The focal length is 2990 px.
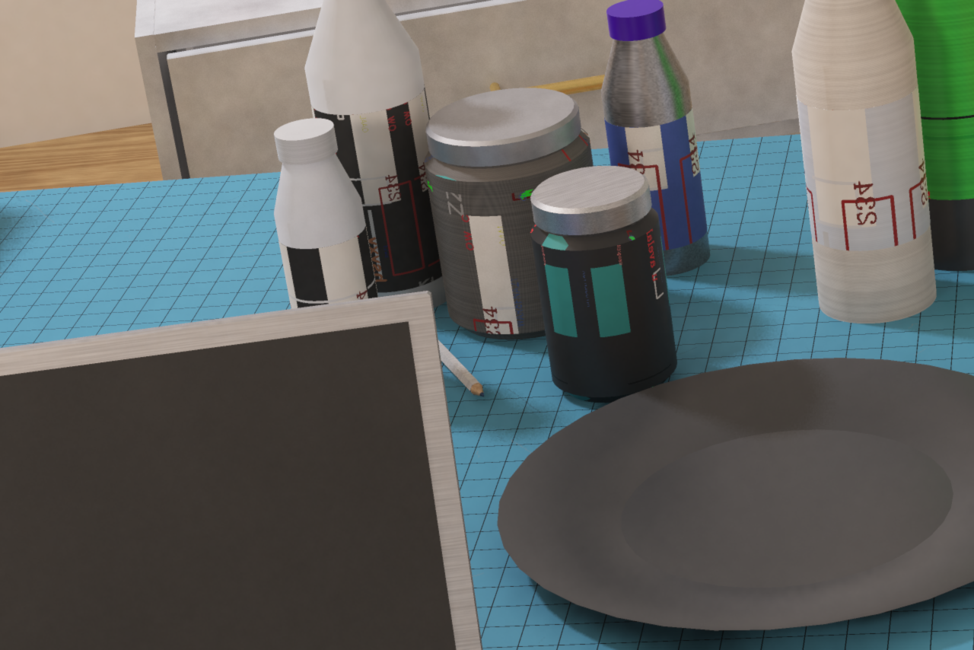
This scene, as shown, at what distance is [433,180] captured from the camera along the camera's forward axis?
1532 mm

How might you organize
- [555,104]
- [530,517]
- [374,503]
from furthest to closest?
[555,104] → [530,517] → [374,503]

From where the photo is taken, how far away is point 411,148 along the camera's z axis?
5.142ft

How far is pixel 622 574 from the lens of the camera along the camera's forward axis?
1.282m

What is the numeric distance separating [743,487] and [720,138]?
109.5 cm

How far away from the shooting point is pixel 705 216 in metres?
1.608

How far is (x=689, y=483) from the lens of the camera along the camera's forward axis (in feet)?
4.474

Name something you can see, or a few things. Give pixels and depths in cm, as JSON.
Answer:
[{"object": "jar", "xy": [494, 201], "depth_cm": 151.1}]

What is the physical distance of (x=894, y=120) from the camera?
1.464 m

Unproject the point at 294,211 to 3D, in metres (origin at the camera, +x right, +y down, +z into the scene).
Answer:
(-0.096, -0.056, 1.482)

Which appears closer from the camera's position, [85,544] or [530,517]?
[85,544]

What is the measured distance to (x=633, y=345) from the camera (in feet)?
4.747

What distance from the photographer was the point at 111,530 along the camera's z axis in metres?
1.077

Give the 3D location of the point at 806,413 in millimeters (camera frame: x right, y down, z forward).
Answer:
(150, 42, 1405)

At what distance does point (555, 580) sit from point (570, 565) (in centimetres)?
1.6

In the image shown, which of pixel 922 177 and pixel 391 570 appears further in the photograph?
pixel 922 177

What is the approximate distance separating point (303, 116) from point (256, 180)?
0.553 metres

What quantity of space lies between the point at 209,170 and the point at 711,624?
1225 mm
